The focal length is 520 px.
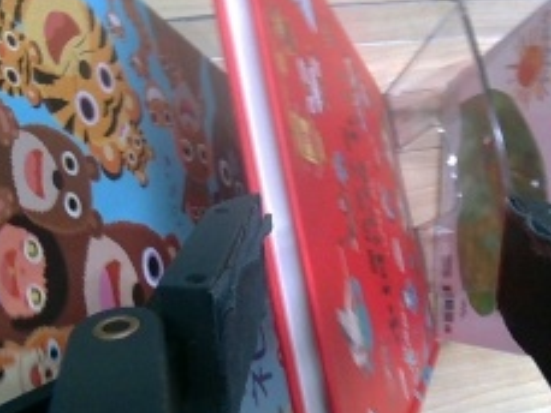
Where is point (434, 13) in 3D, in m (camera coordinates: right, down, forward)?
(0.079, -0.096, 0.255)

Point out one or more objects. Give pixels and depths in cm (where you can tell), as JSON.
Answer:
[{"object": "red book", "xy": [340, 253]}, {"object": "blue book", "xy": [27, 217], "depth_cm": 11.1}]

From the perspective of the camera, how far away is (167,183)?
0.17 m

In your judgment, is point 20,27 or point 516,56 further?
point 516,56

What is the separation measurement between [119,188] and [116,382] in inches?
3.55

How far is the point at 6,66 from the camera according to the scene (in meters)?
0.12

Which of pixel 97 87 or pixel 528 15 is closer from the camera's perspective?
pixel 97 87

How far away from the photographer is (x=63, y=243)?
0.391 feet

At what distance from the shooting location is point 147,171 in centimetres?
16.3

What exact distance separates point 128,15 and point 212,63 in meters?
0.07

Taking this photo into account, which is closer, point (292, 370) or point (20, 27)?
point (292, 370)

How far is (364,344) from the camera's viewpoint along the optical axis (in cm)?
14.8

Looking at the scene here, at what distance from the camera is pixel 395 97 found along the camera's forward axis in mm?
364

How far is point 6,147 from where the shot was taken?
110mm

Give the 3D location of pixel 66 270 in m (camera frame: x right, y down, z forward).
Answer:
(-0.045, 0.014, 0.119)

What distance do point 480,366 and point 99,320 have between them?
0.33 meters

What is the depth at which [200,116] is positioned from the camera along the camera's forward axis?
0.21 meters

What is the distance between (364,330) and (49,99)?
0.10 meters
